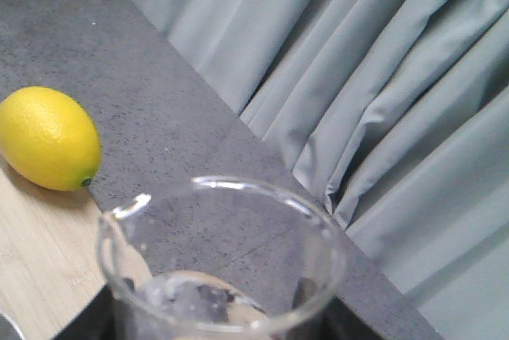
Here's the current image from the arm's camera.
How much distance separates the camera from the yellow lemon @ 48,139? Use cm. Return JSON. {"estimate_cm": 30.5}
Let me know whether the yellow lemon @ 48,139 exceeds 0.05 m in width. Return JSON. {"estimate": true}
